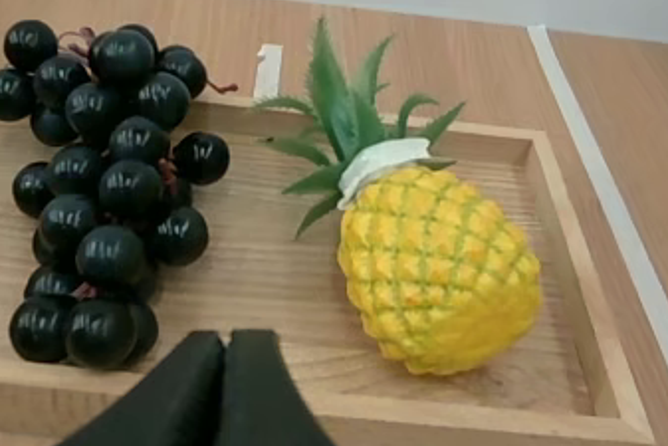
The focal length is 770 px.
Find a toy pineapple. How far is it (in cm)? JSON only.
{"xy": [439, 266], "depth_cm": 22.5}
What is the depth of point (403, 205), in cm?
24.1
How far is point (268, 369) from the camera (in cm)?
10.1
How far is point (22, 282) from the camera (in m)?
0.265
